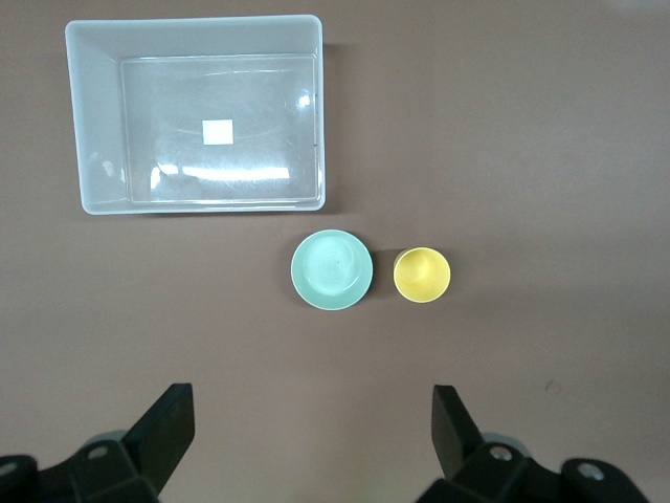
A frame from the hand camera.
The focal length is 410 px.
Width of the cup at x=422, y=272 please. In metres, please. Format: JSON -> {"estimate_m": 0.081}
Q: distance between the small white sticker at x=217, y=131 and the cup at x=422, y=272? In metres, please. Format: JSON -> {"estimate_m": 0.374}
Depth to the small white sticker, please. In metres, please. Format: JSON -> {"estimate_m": 0.611}
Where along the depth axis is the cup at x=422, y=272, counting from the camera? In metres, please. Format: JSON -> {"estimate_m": 0.602}
